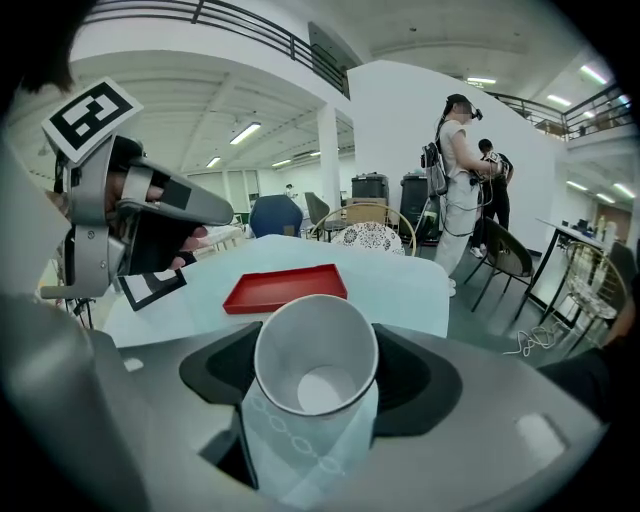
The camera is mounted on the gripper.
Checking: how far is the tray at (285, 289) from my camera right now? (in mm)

260 millimeters.

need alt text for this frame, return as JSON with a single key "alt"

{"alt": "Wrist view of a gripper holding a cup over a table with a shallow tray, a second handheld gripper at left and two people standing in the background"}

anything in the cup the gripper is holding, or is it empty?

Looks empty

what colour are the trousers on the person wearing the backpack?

The trousers are white.

